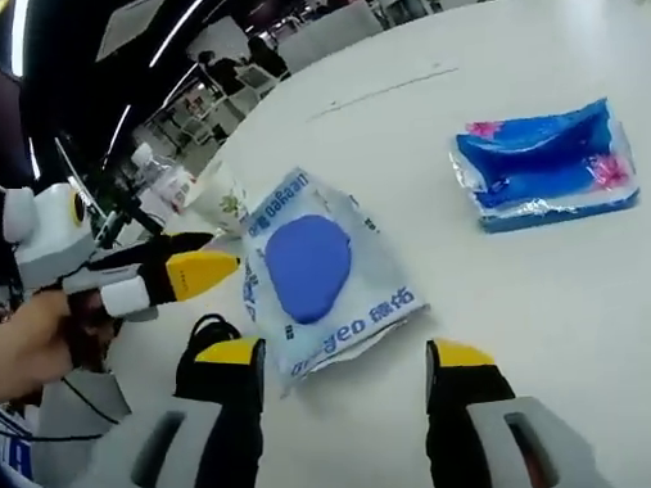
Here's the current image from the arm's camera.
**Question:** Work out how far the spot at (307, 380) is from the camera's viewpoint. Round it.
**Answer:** 7 inches

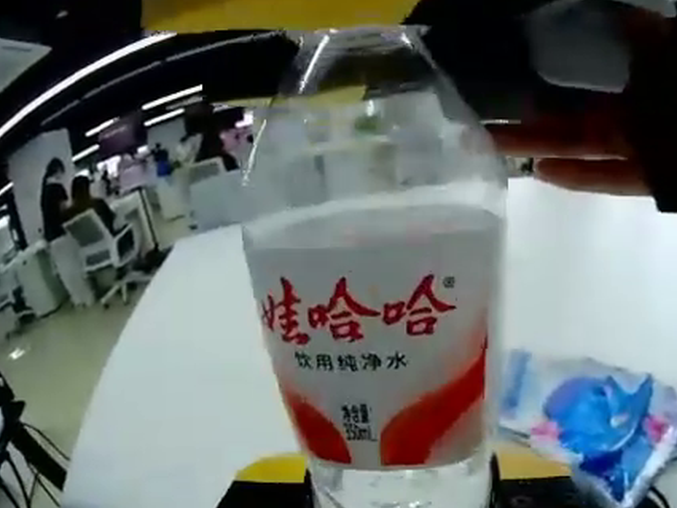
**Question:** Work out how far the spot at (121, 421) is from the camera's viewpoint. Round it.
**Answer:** 13 inches

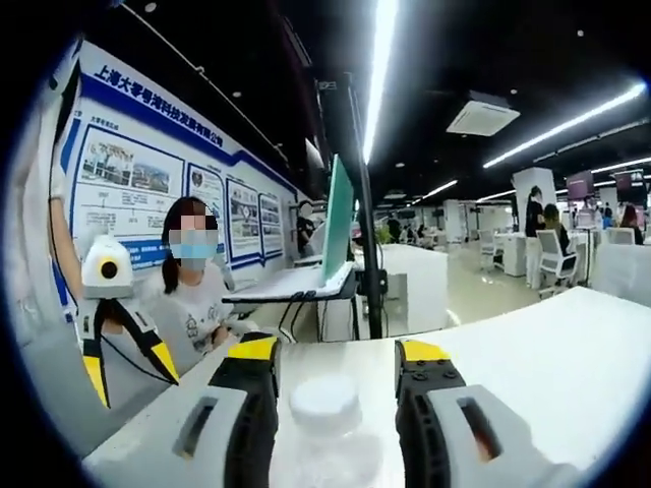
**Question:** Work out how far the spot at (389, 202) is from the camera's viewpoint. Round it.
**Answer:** 190 inches

